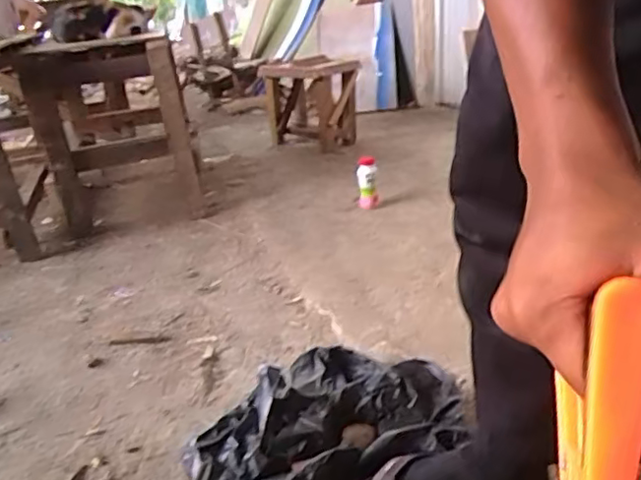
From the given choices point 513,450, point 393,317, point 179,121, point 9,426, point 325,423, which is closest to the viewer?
point 513,450

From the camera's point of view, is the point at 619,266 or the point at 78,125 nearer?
the point at 619,266

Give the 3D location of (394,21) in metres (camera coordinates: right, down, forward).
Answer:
(0.331, -1.006, 2.737)

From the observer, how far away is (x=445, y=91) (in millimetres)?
2580

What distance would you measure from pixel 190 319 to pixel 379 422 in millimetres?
540

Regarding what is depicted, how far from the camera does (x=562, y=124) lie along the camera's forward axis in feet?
0.93

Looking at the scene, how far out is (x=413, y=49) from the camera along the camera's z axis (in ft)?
8.75

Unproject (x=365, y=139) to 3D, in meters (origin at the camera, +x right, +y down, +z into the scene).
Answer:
(0.166, -0.385, 2.265)

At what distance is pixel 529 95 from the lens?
30.3 centimetres

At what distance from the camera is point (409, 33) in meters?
2.66

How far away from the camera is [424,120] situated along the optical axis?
2.31 m

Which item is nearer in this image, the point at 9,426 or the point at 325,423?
the point at 325,423

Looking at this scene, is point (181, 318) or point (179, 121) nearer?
point (181, 318)

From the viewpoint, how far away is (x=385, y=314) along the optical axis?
115.0cm

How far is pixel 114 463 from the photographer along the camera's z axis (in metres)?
0.85

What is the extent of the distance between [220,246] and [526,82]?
1.32m

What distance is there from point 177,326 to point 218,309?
9.5 cm

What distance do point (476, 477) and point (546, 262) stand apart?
0.46 m

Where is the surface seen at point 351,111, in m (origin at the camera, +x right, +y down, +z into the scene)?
(0.111, -0.494, 2.282)

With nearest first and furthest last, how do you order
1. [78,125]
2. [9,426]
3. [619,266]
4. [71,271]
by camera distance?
[619,266] → [9,426] → [71,271] → [78,125]

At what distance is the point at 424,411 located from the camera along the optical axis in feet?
2.75

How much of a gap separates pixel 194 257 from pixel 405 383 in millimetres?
810

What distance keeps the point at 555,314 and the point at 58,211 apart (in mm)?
1776
